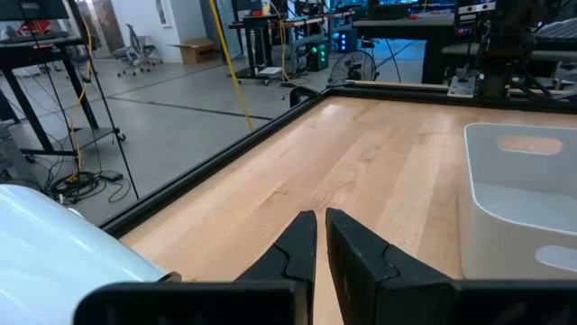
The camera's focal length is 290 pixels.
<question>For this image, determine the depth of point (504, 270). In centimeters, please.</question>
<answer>About 21.5 centimeters.</answer>
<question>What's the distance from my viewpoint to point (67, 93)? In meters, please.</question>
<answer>About 3.570 meters.</answer>
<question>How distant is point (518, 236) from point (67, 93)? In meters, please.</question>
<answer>About 4.560 meters.</answer>
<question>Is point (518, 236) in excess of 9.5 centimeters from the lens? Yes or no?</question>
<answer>Yes.</answer>
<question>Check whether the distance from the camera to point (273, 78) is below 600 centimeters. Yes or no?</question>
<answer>Yes.</answer>
